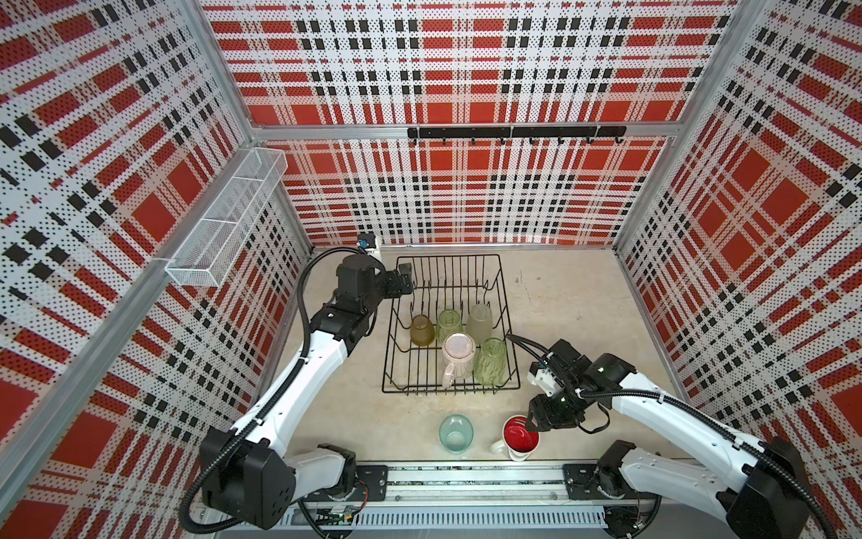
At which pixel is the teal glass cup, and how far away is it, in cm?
(456, 432), 81.6 cm
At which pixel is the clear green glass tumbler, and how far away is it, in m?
(491, 359), 0.786 m
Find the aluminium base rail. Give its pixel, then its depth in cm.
(486, 500), 73.7 cm
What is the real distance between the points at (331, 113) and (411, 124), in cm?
21.7
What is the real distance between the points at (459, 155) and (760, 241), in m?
0.763
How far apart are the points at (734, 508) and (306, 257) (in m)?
1.297
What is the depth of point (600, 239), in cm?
125.8
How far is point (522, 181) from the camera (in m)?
1.081
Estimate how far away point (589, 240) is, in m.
1.259
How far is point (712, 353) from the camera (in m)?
0.839
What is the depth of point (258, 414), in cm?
42.6
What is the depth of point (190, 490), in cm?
37.1
